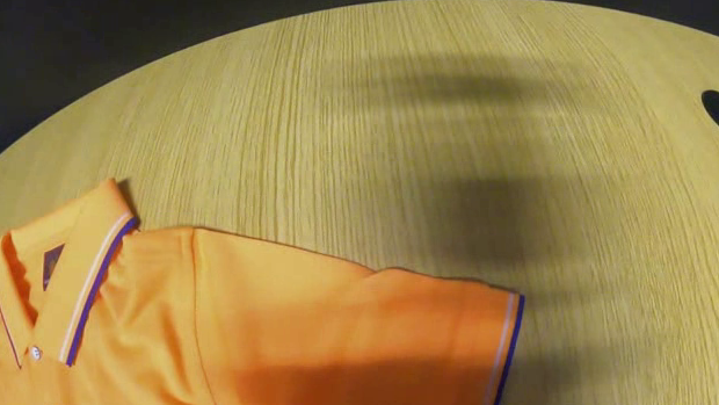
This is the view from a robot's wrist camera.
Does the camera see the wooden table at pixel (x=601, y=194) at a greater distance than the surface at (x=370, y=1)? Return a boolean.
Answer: false
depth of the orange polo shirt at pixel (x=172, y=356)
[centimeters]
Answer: roughly 13.9 centimeters
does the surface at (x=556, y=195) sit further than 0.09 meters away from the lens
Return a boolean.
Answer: true
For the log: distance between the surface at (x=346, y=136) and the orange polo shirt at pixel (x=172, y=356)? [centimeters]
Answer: roughly 14.3 centimeters
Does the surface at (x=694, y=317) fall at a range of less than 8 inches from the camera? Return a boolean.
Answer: true
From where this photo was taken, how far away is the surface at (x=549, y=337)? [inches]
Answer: roughly 4.8 inches
